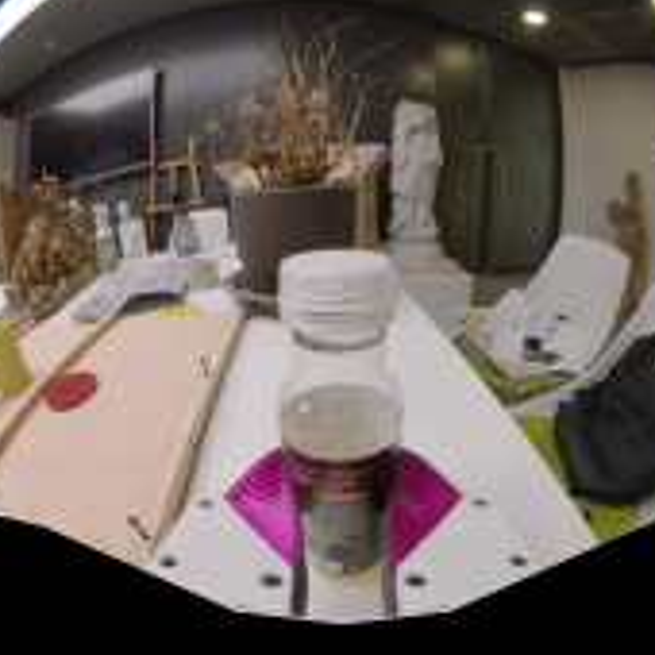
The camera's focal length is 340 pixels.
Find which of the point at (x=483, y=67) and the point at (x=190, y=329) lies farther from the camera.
The point at (x=483, y=67)
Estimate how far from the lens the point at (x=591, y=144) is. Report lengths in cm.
Around 228.0cm
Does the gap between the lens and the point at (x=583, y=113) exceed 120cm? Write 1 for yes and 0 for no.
1
